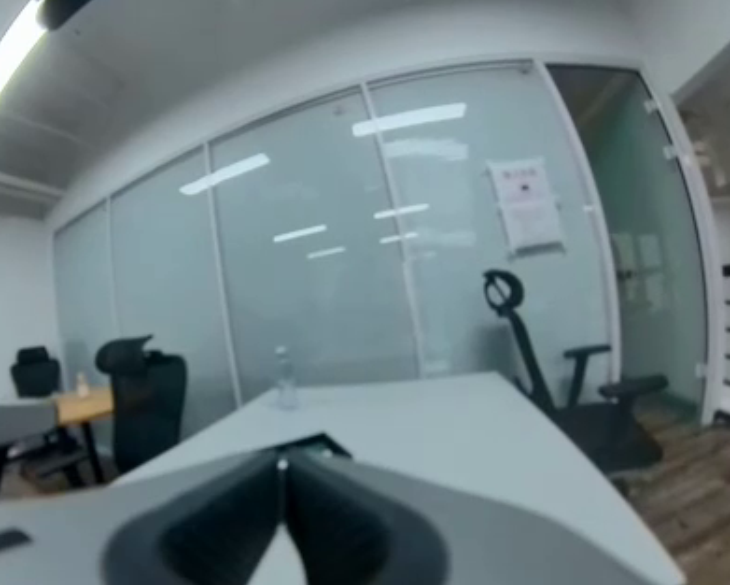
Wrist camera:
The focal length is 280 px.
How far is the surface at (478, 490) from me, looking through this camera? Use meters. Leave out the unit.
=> 0.43
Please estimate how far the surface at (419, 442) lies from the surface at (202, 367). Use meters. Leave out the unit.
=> 1.51
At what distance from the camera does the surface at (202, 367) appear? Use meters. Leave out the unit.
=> 1.57
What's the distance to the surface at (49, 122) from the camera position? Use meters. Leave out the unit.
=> 1.56
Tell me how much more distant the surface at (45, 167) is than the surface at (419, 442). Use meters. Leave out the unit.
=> 1.31
